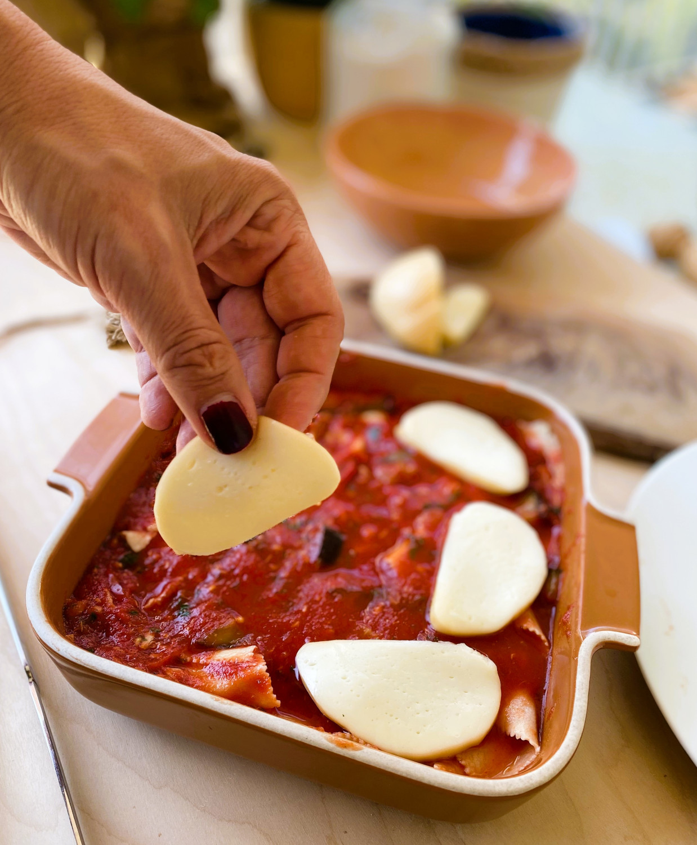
Input: Who's farther from the camera here, the slice of white cheese located at (404, 692) or the terracotta bowl located at (450, 175)? Reply in plain English.
Output: It would be the terracotta bowl.
Input: How far does the camera sit from the surface at (24, 132), in cm? Reply in plain English.
Output: Estimated at 26.7 centimeters.
Input: Please determine how far apart the surface at (537, 595) and the slice of white cheese located at (404, 692) are. I need it in cm. Reply in plain English.
Output: About 7.3 centimeters, straight-line.
Input: What's the depth of the surface at (274, 102) in this frame, in cm? Reply in plain English.
Output: Roughly 76.5 centimeters from the viewpoint.
Input: The surface at (537, 595) — depth, in cm? Reply in plain English.
Output: 35.6 centimeters.
Input: Please report the distance between the lens and the surface at (542, 271). I need it in cm. Reply in plain English.
Output: I'd say 62.2 centimeters.
Input: The terracotta bowl located at (450, 175) is how far from the surface at (274, 102), in cm? Reply in plain English.
Output: About 18.4 centimeters, straight-line.
Input: What's the spatial distance between the surface at (24, 132) and the surface at (542, 271), in cm? Reply in plain English.
Output: Close to 41.7 centimeters.
